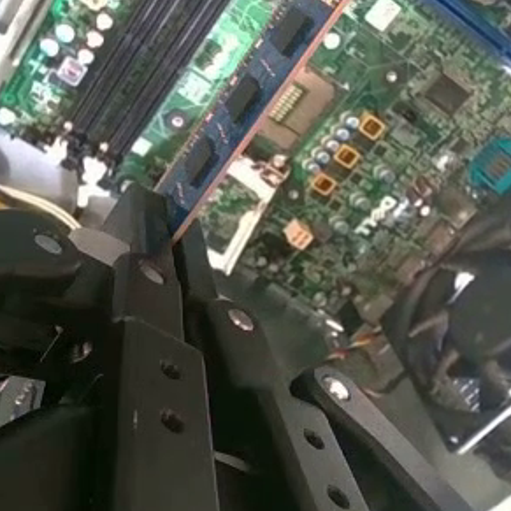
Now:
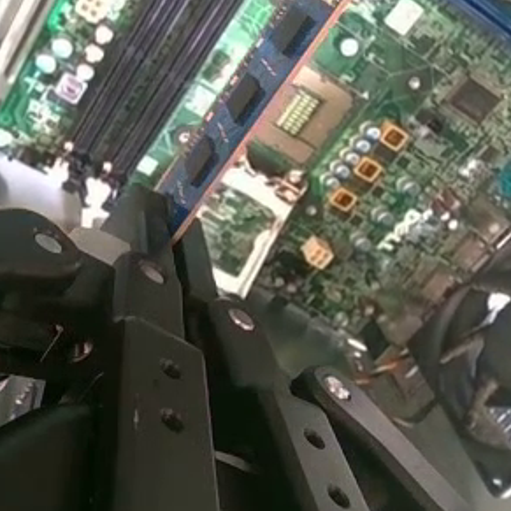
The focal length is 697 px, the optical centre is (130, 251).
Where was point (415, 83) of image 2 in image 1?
[392, 76]
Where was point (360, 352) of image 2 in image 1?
[337, 332]
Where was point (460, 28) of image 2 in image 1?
[435, 27]
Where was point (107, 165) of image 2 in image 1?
[104, 145]
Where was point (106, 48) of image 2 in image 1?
[105, 34]
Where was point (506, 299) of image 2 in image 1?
[470, 278]
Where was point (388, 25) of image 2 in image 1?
[368, 21]
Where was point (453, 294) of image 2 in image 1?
[423, 274]
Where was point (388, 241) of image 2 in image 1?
[365, 226]
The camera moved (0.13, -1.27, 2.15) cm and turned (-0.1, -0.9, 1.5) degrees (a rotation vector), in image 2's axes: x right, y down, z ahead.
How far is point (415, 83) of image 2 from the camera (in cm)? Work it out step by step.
Same point in image 1: (392, 76)
Lens distortion: small
Without the rotation = (392, 76) rotated by (0.1, 0.9, -1.5) degrees = (400, 67)
Disparity in y = 67 - 83 = -16 px
Pixels from centre = 67 - 251 = -184 px
Depth = (focal length * move down - pixels from centre * move ahead) / disparity = (697 * (-1.27) - (-184) * 2.15) / (-16) = (-885.19 - (-395.6)) / (-16) = -489.59 / (-16) = 30.6 cm
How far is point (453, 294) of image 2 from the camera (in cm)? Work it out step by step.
Same point in image 1: (423, 274)
Lens distortion: small
Without the rotation = (423, 274) rotated by (0.1, 0.9, -1.5) degrees = (436, 265)
Disparity in y = 265 - 294 = -29 px
Pixels from centre = 265 - 251 = 14 px
Depth = (focal length * move down - pixels from centre * move ahead) / disparity = (697 * (-1.27) - 14 * 2.15) / (-29) = (-885.19 - 30.1) / (-29) = -915.29 / (-29) = 31.6 cm
